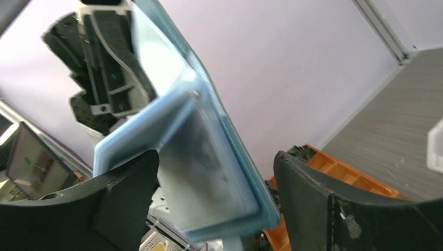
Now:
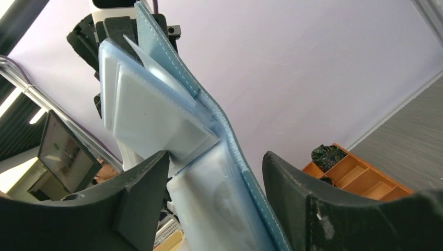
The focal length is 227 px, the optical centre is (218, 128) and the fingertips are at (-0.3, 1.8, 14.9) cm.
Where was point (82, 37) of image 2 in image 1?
[58, 38]
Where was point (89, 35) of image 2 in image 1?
[65, 35]
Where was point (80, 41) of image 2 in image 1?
[56, 41]
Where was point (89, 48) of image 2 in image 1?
[66, 48]
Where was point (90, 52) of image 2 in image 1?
[66, 52]
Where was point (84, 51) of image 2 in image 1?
[60, 51]
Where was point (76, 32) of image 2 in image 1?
[52, 32]
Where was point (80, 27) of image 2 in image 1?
[56, 28]
